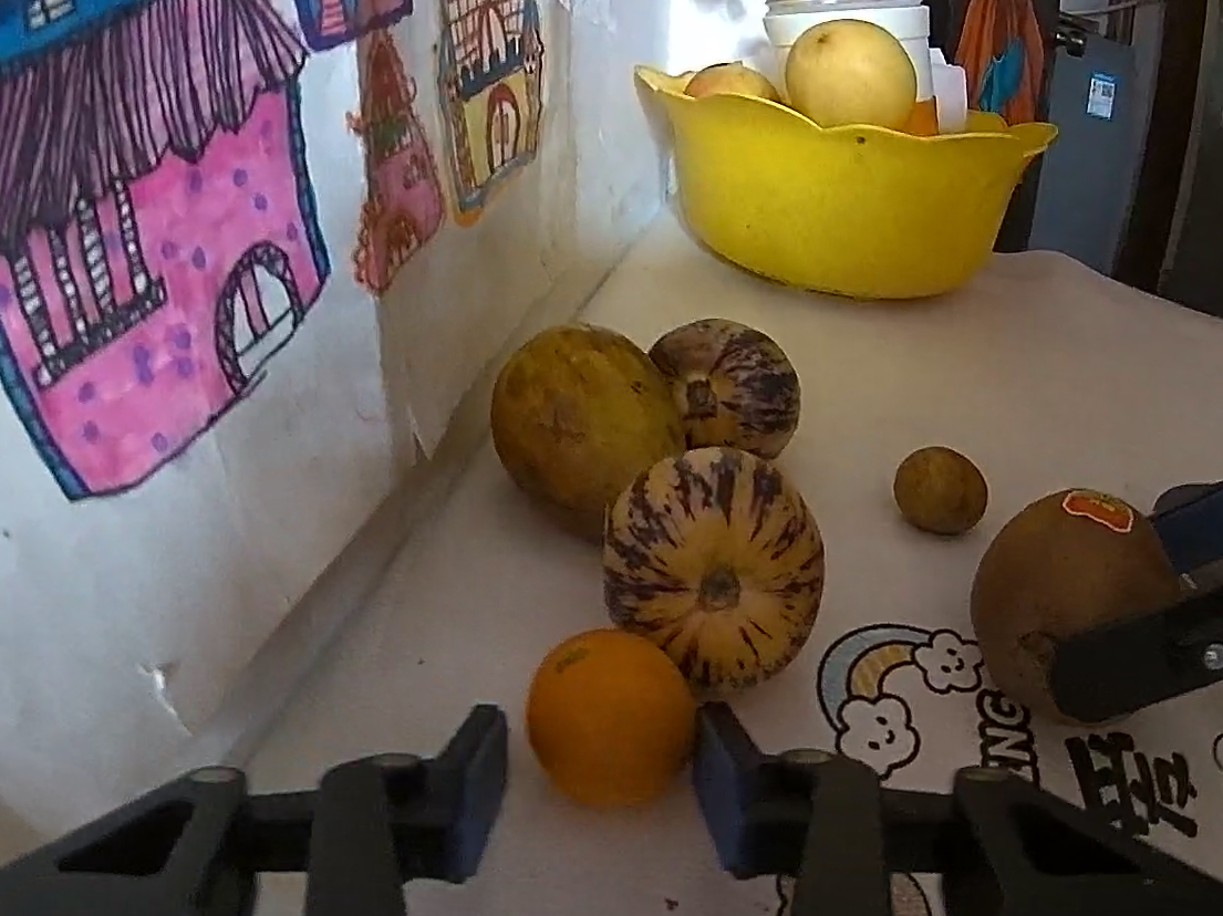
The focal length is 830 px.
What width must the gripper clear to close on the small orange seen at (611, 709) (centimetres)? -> Something like 3.1 centimetres.
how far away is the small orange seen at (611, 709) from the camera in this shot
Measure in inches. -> The camera is 5.7 inches from the small orange seen at (611, 709).
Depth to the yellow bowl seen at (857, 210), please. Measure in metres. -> 0.330 metres.
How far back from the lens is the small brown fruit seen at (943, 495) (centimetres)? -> The depth is 22.8 centimetres.
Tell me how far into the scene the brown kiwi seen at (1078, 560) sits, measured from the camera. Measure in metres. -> It's roughly 0.157 metres from the lens.
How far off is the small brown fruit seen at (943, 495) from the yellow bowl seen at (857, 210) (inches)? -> My estimate is 6.5 inches.
